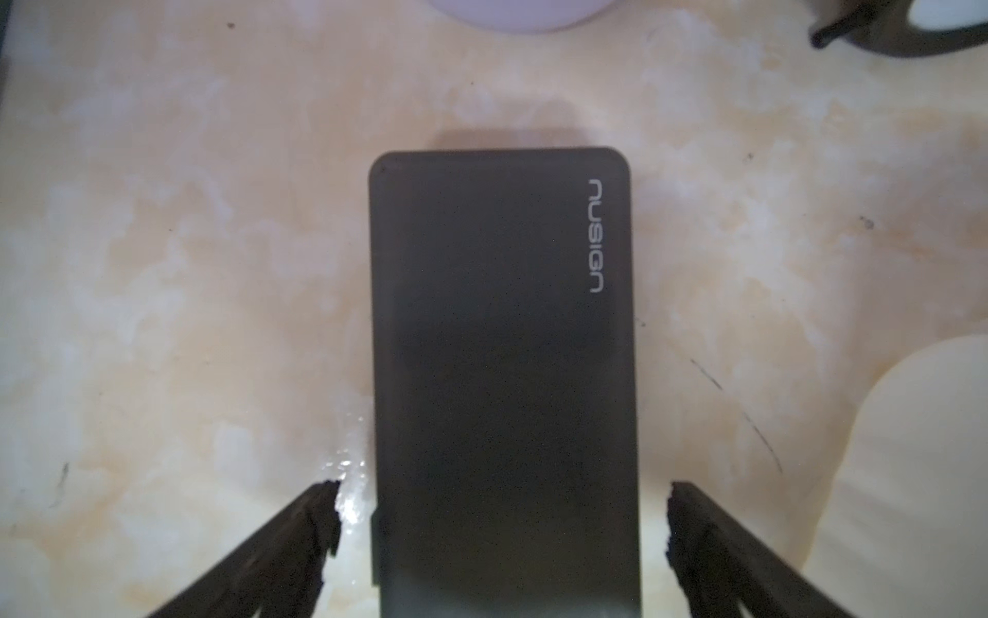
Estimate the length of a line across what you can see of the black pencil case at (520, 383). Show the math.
Real size ≈ 6.7 cm
Edges: (374, 386), (635, 382)
Size in the image = √((635 - 374)² + (386 - 382)²) = 261 px
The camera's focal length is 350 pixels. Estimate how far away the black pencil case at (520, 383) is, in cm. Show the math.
Distance from the camera = focal length · real size / size in the image = 350 · 6.7 / 261 = 9.0 cm
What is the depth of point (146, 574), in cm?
11.0
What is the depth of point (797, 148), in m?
0.12
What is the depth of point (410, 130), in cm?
11.4
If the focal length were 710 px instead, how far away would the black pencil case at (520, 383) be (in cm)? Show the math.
Distance from the camera = focal length · real size / size in the image = 710 · 6.7 / 261 = 18.2 cm
